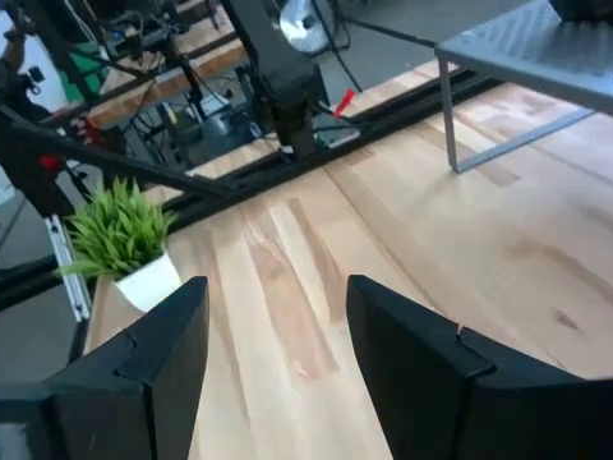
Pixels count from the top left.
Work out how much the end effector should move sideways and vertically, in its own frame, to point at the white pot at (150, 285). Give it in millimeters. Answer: Left: 124 millimeters, down: 176 millimeters
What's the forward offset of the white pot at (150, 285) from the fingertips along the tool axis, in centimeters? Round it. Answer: 33 centimeters
